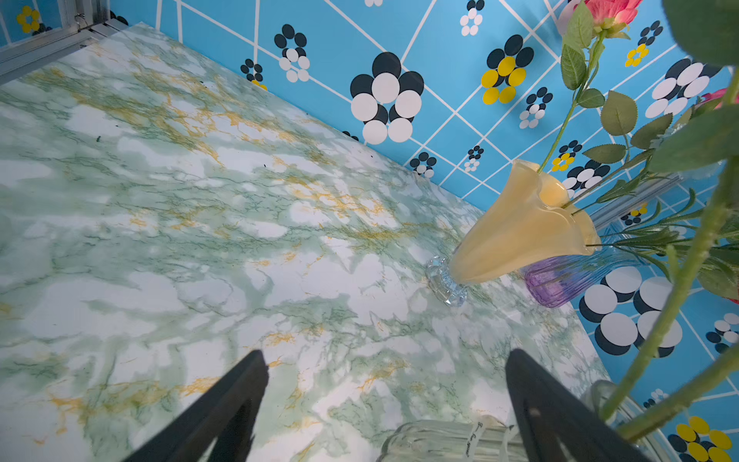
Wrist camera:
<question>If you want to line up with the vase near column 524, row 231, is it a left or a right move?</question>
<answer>Right.</answer>
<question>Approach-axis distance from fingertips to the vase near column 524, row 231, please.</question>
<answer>22.1 centimeters.</answer>
